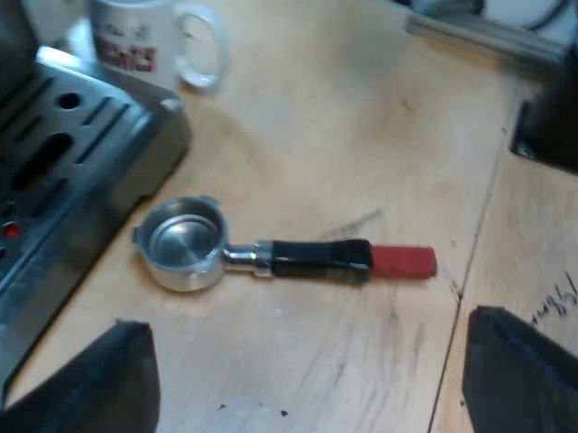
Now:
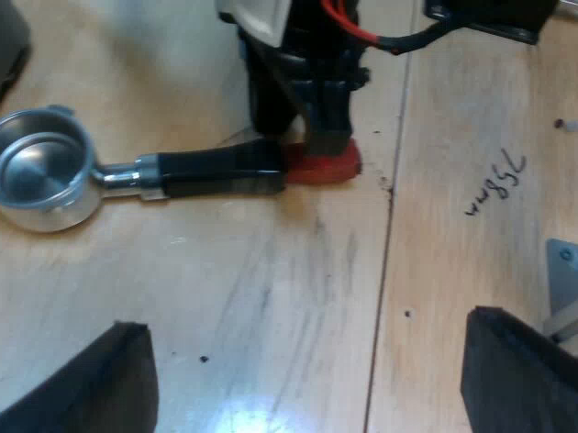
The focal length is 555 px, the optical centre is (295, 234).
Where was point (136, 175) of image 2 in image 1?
[253, 255]
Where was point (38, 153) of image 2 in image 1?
[185, 229]
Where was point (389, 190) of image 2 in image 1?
[458, 294]
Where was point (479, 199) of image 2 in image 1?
[539, 312]
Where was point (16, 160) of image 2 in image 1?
[168, 232]
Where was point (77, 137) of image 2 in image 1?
[217, 222]
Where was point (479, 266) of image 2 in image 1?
hidden
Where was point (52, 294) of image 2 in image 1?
[178, 338]
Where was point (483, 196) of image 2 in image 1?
[543, 310]
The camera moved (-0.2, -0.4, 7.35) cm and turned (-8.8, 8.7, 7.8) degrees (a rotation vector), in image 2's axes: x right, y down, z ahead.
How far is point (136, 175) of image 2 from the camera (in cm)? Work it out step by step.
Match in image 1: (253, 255)
Lens distortion: small
Corrected for the turn = (253, 255) rotated by (8.8, -8.7, -7.8) degrees = (164, 181)
Disparity in x = 164 - 136 = 28 px
Pixels from centre = 164 - 295 = -131 px
Depth = (focal length × move right - pixels from centre × move ahead) / disparity = (555 × (-0.2) - (-131) × 7.35) / 28 = (-111 - (-962.85)) / 28 = 851.85 / 28 = 30.4 cm
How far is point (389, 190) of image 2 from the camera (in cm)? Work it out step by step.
Match in image 1: (458, 294)
Lens distortion: small
Corrected for the turn = (458, 294) rotated by (8.8, -8.7, -7.8) degrees = (370, 192)
Disparity in x = 370 - 389 = -19 px
Pixels from centre = 370 - 295 = 75 px
Depth = (focal length × move right - pixels from centre × move ahead) / disparity = (555 × (-0.2) - 75 × 7.35) / (-19) = (-111 - 551.25) / (-19) = -662.25 / (-19) = 34.9 cm
